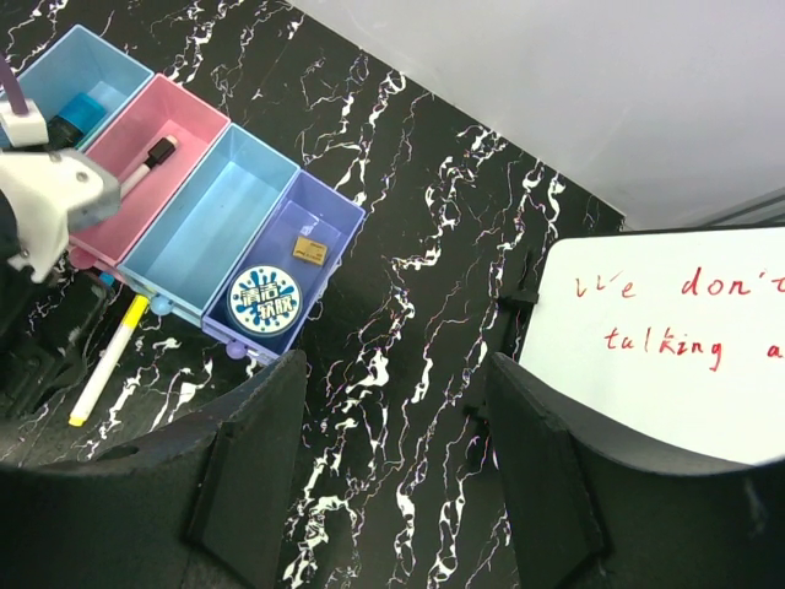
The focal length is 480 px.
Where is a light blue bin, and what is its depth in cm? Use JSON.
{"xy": [187, 254], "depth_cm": 46.6}
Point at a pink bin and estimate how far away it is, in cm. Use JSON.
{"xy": [164, 109], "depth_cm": 46.7}
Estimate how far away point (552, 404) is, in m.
0.10
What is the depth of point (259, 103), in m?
0.53
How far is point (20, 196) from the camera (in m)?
0.26
